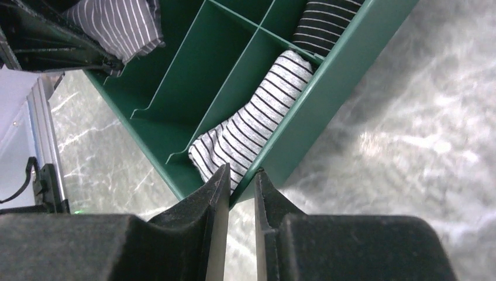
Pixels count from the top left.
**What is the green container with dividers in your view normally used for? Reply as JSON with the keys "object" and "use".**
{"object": "green divided box", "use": "storing and organising small items in separate compartments"}

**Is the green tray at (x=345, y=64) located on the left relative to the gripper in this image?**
no

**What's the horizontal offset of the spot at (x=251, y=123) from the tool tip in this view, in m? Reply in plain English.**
Roughly 0.005m to the right.

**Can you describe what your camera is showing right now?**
A green divided box holding striped fabric items sits on a grey and white mottled surface, with black gripper parts in the foreground and another black gripper holding striped fabric at the upper left.

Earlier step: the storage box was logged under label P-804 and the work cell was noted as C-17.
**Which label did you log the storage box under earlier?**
I logged the storage box under label P-804.

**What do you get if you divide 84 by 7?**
Dividing 84 by 7 gives 12.

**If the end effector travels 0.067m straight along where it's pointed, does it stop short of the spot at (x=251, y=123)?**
no

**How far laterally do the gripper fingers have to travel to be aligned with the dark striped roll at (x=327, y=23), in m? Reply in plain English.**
Maybe 0.054m to the right.

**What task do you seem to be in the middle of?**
I seem to be sorting striped cloth items into the compartments of a box.

